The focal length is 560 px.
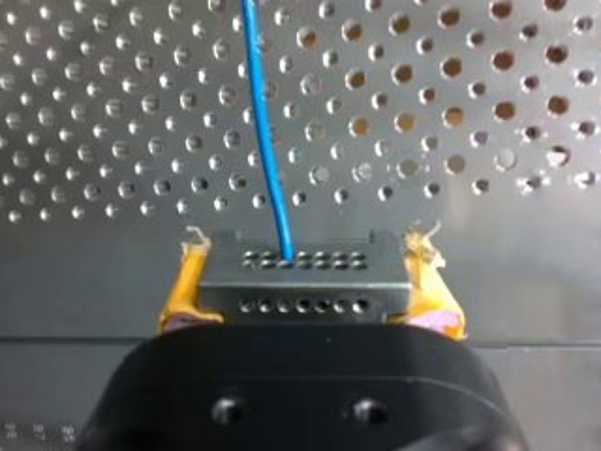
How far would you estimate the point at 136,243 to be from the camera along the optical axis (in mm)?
290

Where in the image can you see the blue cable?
(269, 141)

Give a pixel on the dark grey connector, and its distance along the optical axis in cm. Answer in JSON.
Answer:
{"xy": [301, 282], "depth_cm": 10.8}

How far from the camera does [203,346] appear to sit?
82 mm

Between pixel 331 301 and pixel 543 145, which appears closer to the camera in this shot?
pixel 331 301

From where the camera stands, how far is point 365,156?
252mm

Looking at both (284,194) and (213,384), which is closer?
(213,384)

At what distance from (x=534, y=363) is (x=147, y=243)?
0.193 metres

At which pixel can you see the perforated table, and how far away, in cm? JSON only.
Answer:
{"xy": [515, 113], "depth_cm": 23.3}

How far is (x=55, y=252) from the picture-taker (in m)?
0.304

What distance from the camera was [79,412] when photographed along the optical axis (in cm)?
31.8

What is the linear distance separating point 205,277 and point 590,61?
7.43 inches

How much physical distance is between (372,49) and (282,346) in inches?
7.50

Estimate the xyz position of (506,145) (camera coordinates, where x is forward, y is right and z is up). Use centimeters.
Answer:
(23.6, 8.6, 3.3)

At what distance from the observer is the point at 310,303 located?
11.0 cm

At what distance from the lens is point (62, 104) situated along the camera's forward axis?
0.286 m

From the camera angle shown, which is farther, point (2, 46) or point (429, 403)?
point (2, 46)

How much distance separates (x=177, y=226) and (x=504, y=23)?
174mm

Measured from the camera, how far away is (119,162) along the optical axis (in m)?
0.284

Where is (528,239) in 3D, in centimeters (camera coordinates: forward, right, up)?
(24.0, 9.7, -0.6)
